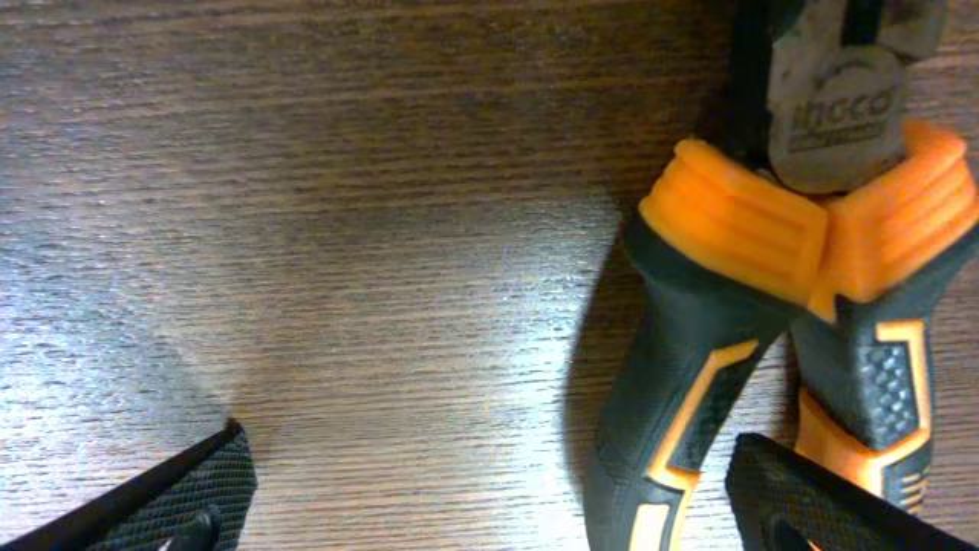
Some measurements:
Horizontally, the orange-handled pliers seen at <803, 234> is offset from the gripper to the right.
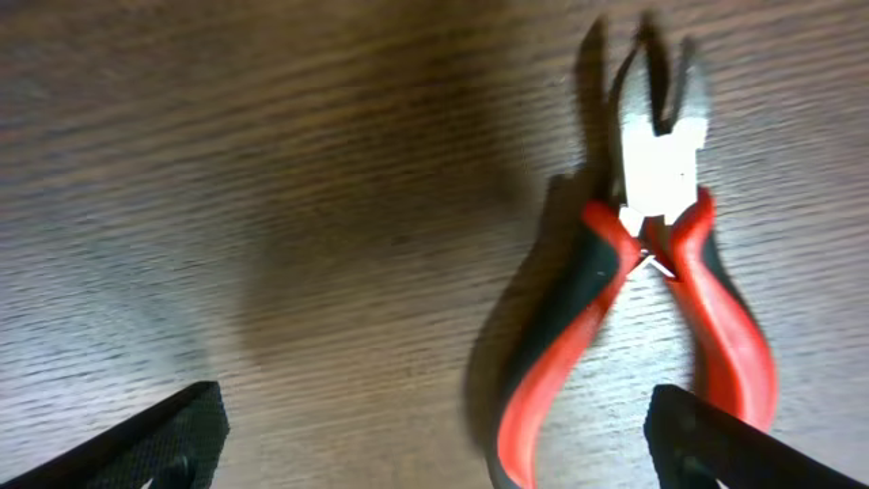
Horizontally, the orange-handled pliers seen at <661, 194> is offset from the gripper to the right.
